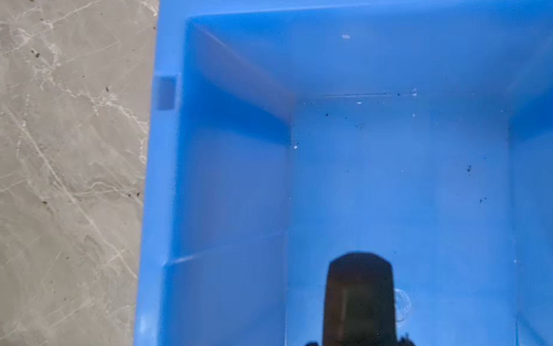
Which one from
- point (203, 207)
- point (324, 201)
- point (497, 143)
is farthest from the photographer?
point (324, 201)

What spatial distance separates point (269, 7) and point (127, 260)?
0.651 ft

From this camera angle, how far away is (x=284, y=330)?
239mm

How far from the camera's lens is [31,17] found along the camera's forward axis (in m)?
0.319

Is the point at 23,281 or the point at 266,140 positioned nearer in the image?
the point at 266,140

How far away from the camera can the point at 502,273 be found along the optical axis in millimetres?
196

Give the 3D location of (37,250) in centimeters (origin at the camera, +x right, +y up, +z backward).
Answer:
(-14.9, -4.5, -30.4)

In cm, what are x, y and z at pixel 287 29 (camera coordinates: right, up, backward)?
(0.5, 4.9, -14.4)

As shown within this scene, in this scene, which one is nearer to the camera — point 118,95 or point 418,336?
point 418,336

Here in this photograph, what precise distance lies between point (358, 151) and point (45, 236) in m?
0.213

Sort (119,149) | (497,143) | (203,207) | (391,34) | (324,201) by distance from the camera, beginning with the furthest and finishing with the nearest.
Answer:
(119,149), (324,201), (497,143), (203,207), (391,34)

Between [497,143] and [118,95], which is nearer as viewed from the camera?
[497,143]

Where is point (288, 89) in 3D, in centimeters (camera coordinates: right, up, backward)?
(0.8, 4.4, -22.1)

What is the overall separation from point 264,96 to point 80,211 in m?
0.159

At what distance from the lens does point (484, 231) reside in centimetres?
20.0

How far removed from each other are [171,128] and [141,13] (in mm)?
176

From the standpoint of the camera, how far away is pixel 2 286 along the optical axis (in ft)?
1.023

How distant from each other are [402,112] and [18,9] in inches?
11.20

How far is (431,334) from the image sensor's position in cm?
20.9

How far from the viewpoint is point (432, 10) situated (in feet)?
0.383

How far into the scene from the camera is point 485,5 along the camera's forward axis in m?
0.111

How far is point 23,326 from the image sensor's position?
0.998 feet
